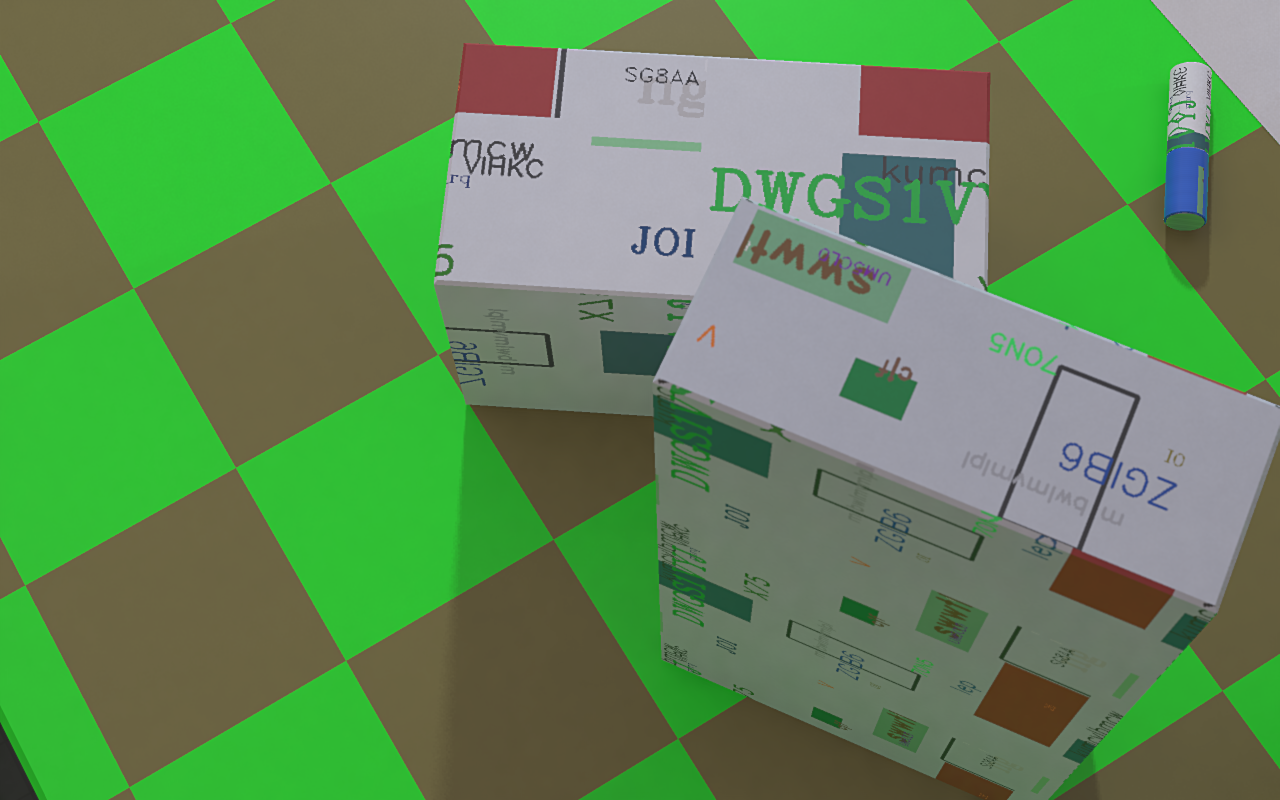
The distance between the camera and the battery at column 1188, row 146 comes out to 51.3 centimeters.
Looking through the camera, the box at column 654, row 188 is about 44.2 centimeters away.
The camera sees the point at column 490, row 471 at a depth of 49.5 centimeters.
